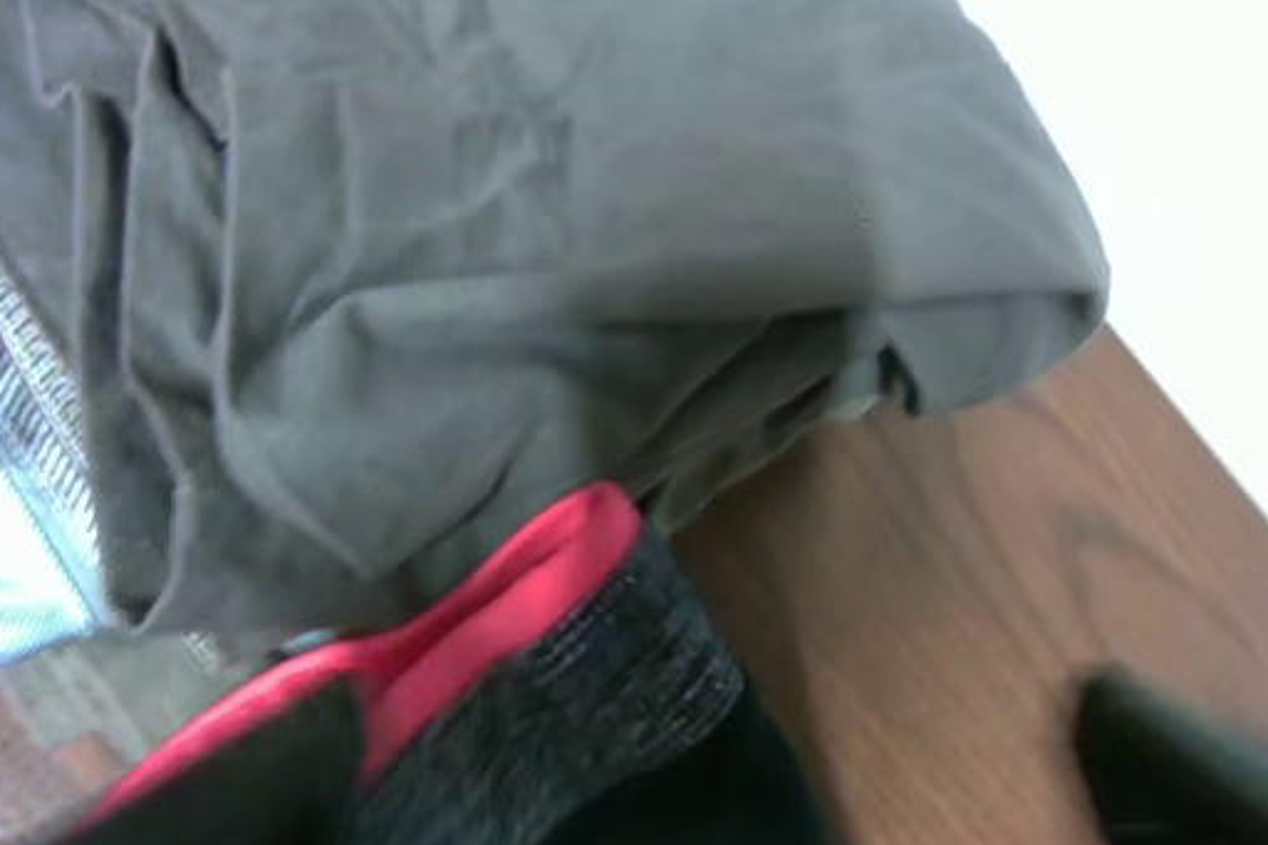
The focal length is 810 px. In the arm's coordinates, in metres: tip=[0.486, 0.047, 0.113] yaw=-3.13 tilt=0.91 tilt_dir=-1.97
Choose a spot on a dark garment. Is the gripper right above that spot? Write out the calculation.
Dark garment: pixel (471, 241)
Spot straight below the gripper: (580, 711)
Error right in the image ≈ -0.026 m
Error up in the image ≈ 0.091 m
Image right, in the arm's axes = (cos(yaw), sin(yaw)) = (cos(-3.13), sin(-3.13)) = (-1.000, -0.012)
Image up, in the arm's axes = (-sin(yaw), cos(yaw)) = (0.012, -1.000)
Move = error right × image right + error up × image up = -0.026 × (-1.000, -0.012) + 0.091 × (0.012, -1.000) = (0.027, -0.091) m
New position = tip + move = (0.486, 0.047) + (0.027, -0.091) = (0.513, -0.044) m
Distance to move = √(0.027² + (-0.091)²) = 0.095 m
Lined up (within 0.02 m)? 0.095 ≥ 0.02, so no
